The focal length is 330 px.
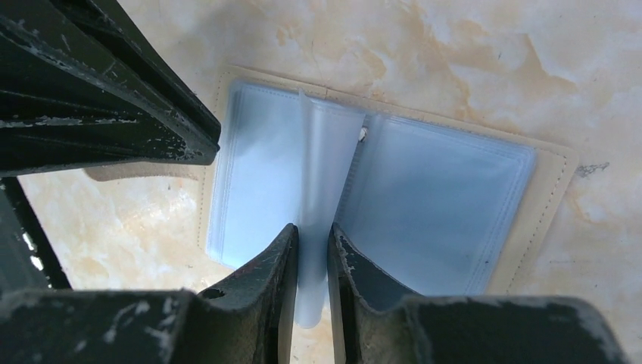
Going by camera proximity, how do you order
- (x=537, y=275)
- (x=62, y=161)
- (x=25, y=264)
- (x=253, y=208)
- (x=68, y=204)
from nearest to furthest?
(x=62, y=161) → (x=537, y=275) → (x=253, y=208) → (x=68, y=204) → (x=25, y=264)

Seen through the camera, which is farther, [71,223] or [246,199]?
[71,223]

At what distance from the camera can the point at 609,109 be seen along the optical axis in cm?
11.9

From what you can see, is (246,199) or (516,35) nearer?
(516,35)

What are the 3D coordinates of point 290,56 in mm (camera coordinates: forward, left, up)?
(150, 14, 59)

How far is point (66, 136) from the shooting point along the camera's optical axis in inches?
4.23

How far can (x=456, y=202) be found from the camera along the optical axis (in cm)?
14.1

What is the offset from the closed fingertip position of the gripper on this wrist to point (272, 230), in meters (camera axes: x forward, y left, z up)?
(0.021, 0.021, -0.003)

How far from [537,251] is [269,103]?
0.136 meters

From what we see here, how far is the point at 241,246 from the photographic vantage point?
7.05 inches

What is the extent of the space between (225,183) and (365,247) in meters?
0.080

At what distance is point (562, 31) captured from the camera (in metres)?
0.119

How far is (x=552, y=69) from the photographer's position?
0.400 feet

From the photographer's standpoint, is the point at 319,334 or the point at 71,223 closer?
the point at 319,334

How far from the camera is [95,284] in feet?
0.732

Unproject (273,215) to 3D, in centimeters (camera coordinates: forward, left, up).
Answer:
(16.8, 2.4, -1.6)

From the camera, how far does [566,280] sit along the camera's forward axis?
13.5 centimetres

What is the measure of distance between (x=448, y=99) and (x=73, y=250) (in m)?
0.252

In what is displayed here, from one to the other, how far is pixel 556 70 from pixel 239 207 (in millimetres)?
152

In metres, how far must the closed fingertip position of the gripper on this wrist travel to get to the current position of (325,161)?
0.031

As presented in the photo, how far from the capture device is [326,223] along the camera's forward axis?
153 mm

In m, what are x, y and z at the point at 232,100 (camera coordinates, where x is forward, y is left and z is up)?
(0.164, 0.045, 0.042)

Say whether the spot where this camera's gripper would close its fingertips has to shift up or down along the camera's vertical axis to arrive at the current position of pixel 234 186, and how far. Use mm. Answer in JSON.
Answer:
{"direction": "up", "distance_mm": 19}

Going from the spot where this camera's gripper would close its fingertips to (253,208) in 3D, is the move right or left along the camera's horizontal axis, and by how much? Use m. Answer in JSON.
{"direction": "left", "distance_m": 0.031}

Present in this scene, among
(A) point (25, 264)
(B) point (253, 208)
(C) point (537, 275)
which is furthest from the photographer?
(A) point (25, 264)

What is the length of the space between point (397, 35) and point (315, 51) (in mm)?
36

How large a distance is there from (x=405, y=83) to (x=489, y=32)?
36 mm
